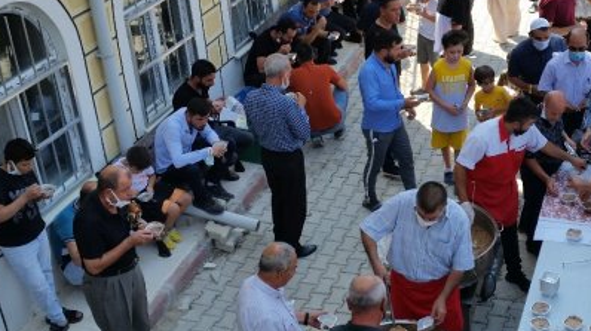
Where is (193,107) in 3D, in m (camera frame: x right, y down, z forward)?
(-0.88, -0.51, 7.80)

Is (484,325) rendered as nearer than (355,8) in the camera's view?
Yes

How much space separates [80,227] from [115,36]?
2704mm

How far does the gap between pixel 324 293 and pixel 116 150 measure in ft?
7.97

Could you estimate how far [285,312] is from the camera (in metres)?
5.09

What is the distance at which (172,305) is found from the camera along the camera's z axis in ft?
25.2

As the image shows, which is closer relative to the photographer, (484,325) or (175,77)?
(484,325)

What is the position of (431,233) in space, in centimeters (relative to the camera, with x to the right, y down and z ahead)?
(87, 44, 556)

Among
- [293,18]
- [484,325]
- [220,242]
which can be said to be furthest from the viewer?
[293,18]

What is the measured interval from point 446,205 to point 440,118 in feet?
9.28

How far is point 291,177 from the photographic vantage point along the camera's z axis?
24.7 ft

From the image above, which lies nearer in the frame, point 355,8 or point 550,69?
point 550,69

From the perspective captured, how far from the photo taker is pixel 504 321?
6.92 metres

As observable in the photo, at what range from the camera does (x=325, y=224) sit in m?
8.53

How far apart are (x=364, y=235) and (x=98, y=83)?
3374mm

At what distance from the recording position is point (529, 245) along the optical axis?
7.69 metres

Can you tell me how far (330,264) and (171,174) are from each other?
167 cm

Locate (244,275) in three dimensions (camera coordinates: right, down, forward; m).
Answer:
(-0.45, 0.98, 7.98)

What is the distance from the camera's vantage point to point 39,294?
6934mm

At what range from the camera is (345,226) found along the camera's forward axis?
27.8ft

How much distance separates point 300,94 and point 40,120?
2445mm

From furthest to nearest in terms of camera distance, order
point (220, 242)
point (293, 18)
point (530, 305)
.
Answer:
point (293, 18)
point (220, 242)
point (530, 305)

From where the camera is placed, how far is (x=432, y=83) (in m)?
8.02
